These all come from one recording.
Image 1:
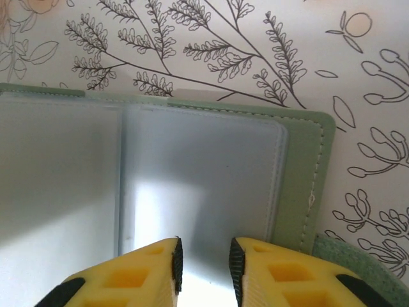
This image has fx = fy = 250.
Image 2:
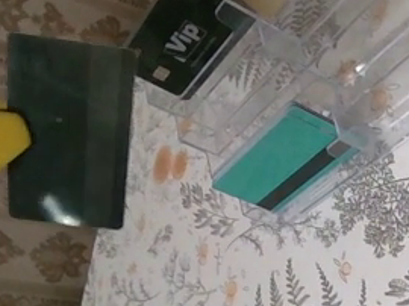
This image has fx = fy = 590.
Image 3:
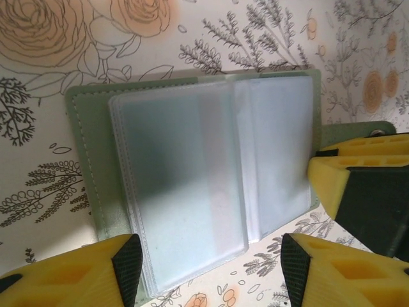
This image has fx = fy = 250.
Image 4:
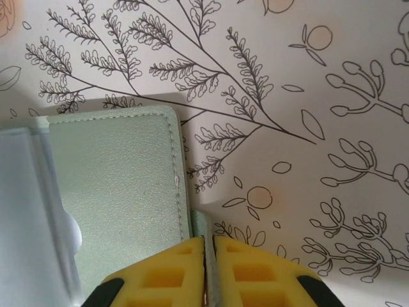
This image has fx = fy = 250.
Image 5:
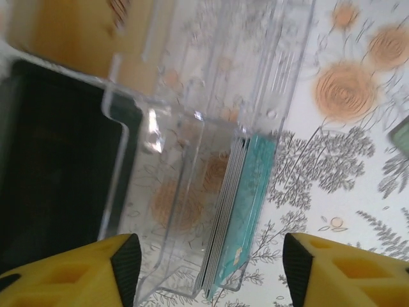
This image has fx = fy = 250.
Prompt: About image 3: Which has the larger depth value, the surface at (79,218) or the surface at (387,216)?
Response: The surface at (387,216)

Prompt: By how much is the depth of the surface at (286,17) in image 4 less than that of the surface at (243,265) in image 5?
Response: 11 centimetres

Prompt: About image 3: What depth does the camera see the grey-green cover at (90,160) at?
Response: 10 centimetres

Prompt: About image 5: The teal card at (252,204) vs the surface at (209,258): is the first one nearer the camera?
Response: Nope

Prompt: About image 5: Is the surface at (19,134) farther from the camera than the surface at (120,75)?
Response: Nope

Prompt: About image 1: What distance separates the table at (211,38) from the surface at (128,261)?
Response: 8 centimetres

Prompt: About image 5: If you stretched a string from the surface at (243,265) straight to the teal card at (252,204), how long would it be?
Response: 5 centimetres

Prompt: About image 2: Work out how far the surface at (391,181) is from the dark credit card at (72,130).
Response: 17 centimetres

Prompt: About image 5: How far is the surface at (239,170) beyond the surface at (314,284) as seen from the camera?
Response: 6 centimetres

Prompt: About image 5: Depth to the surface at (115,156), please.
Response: 11 centimetres

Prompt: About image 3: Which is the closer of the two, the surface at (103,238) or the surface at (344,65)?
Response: The surface at (103,238)

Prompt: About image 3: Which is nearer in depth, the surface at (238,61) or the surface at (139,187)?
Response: The surface at (139,187)

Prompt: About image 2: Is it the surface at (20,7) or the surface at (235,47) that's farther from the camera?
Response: The surface at (20,7)

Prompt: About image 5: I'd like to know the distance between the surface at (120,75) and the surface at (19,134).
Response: 4 centimetres

